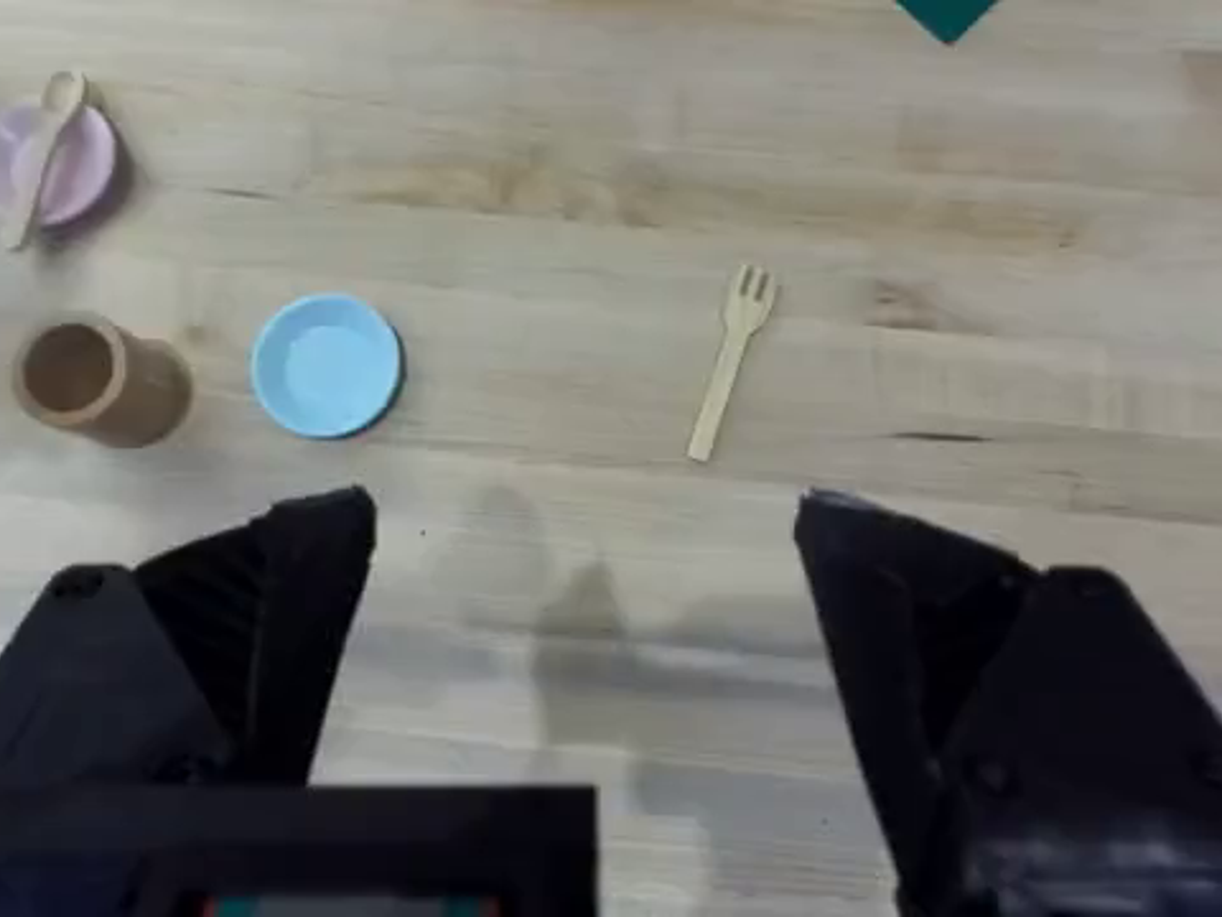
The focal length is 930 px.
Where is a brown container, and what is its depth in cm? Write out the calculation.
Pixel: (103, 380)
Opposite edges: (80, 435), (124, 329)
Span in the image = sqrt((124 - 80)**2 + (435 - 329)**2) = 115 px
True span ~ 5.5 cm
Distance = focal length * true span / span in the image = 930 * 5.5 / 115 = 44.5 cm
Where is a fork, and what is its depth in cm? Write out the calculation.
Pixel: (754, 291)
Opposite edges: (693, 459), (762, 268)
Span in the image = sqrt((762 - 693)**2 + (459 - 268)**2) = 203 px
True span ~ 11.3 cm
Distance = focal length * true span / span in the image = 930 * 11.3 / 203 = 51.8 cm
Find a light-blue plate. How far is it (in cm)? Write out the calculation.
Pixel: (324, 360)
Opposite edges: (274, 417), (377, 315)
Span in the image = sqrt((377 - 274)**2 + (417 - 315)**2) = 145 px
True span ~ 7.6 cm
Distance = focal length * true span / span in the image = 930 * 7.6 / 145 = 48.7 cm
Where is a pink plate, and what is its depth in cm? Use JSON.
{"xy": [87, 154], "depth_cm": 52.2}
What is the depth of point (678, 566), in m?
0.480
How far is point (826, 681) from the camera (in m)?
0.468
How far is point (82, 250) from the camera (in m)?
0.519
